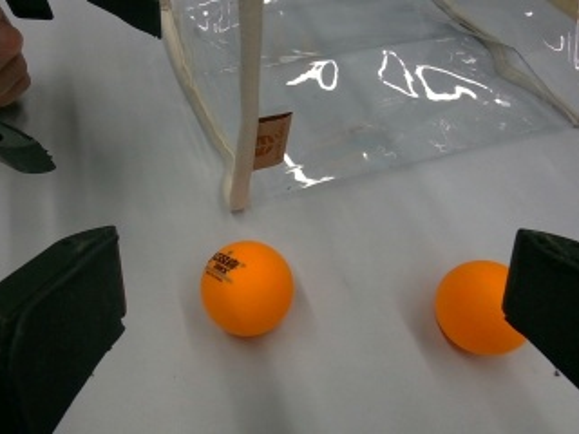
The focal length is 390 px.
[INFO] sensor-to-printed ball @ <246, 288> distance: 15cm
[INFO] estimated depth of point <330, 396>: 17cm
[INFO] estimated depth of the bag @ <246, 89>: 15cm
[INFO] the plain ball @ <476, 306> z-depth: 16cm
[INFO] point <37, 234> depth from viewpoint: 20cm
